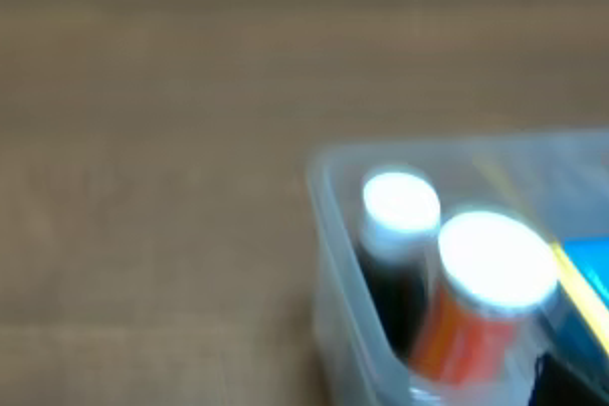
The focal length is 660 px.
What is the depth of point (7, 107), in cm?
49.2
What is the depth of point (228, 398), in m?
0.304
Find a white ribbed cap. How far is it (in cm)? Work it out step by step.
Location: (400, 199)
Edge pixels: (399, 167), (399, 262)
Size in pixels = 262 − 167 = 95 px
Actual size ≈ 3.7 cm
Distance from the camera = focal length × actual size / size in pixels = 660 × 3.7 / 95 = 25.7 cm
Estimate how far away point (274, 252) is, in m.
0.379
